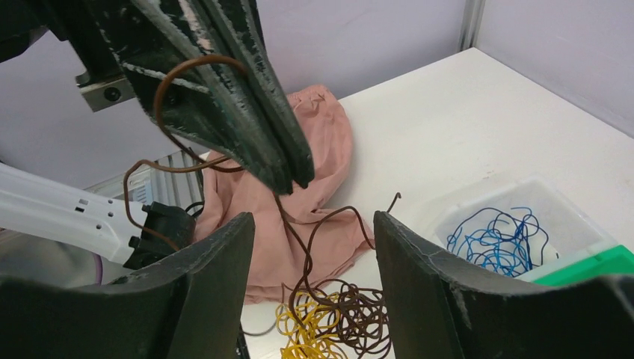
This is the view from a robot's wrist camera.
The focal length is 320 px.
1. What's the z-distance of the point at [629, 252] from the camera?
13.8 in
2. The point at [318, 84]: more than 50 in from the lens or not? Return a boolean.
false
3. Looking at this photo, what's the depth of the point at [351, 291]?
17.6 in
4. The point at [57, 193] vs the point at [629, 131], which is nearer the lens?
the point at [57, 193]
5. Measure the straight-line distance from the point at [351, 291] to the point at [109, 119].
21.0 in
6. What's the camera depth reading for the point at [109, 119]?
23.6 in
